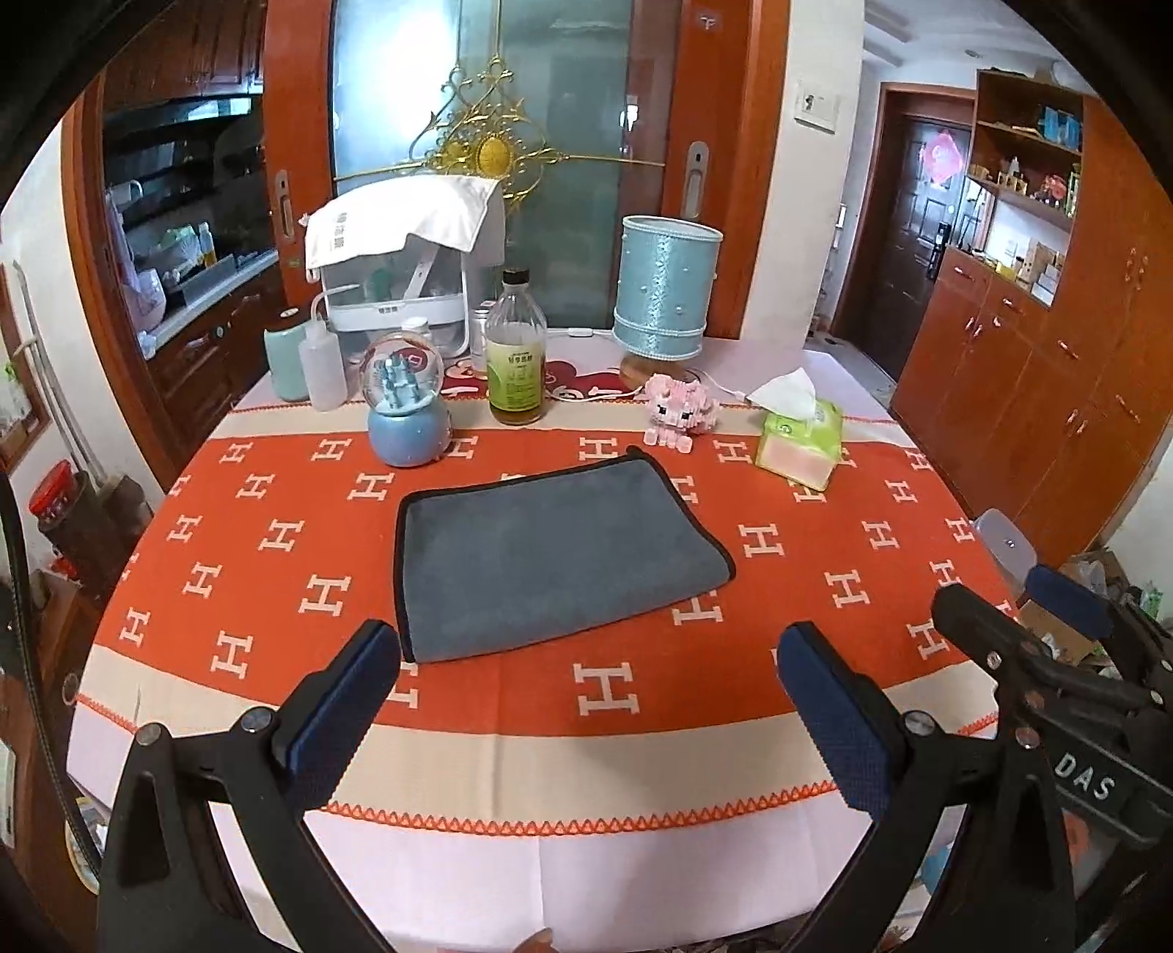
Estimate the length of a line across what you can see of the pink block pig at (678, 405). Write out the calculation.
Actual span ≈ 8.5 cm
Opposite edges: (670, 447), (684, 381)
Span in pixels = √((684 - 670)² + (447 - 381)²) = 67 px
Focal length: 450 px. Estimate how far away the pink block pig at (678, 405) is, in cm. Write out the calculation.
Depth = focal length × actual span / span in pixels = 450 × 8.5 / 67 = 57.1 cm
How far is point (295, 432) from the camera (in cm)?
54.5
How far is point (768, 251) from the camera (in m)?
0.71
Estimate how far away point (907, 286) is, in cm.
219.4
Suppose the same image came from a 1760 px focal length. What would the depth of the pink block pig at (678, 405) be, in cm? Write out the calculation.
Depth = focal length × actual span / span in pixels = 1760 × 8.5 / 67 = 223.3 cm
